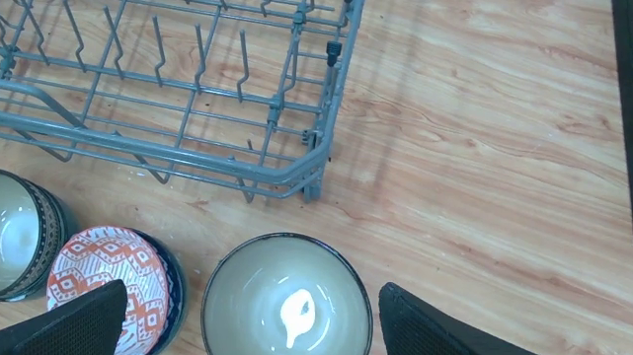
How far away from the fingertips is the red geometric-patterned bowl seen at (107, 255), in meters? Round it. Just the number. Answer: 0.26
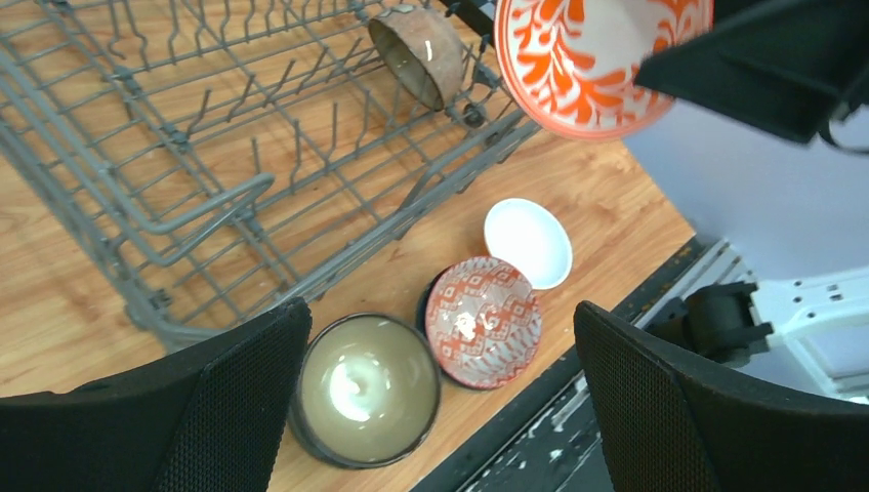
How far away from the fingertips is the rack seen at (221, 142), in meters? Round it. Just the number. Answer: 0.42
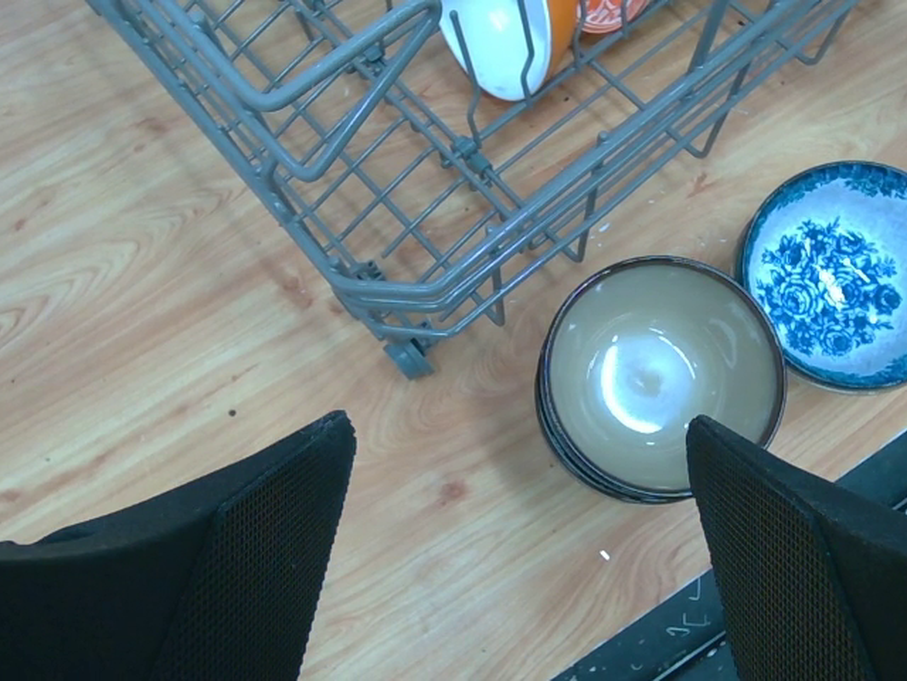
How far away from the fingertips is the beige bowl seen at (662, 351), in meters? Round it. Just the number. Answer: 0.19
